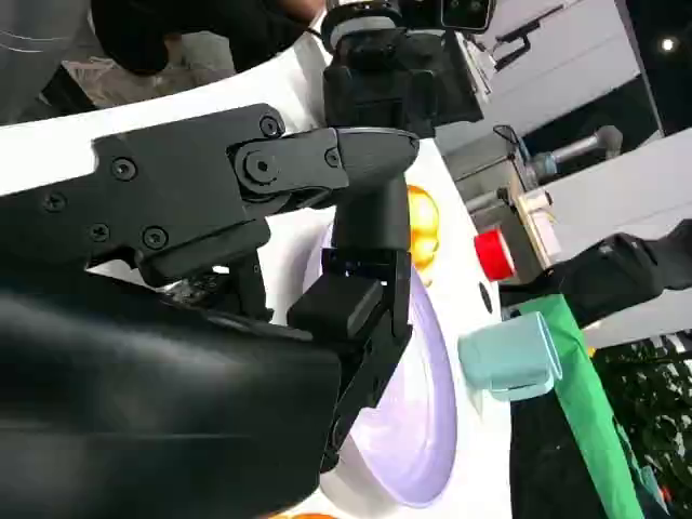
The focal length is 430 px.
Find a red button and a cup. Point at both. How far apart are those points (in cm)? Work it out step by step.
Red button: at (495, 253), depth: about 74.3 cm
Cup: at (514, 353), depth: about 45.4 cm
Gap across the image: about 14.0 cm
Depth gap = 74.3 - 45.4 = 28.9 cm
Straight-line distance = sqrt(gap across the image^2 + depth gap^2) = sqrt(14.0^2 + 28.9^2) = 32.1 cm
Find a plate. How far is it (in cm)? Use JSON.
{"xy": [428, 421], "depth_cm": 31.3}
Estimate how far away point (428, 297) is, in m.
0.368
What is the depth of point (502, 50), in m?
2.102
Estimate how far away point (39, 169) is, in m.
0.146
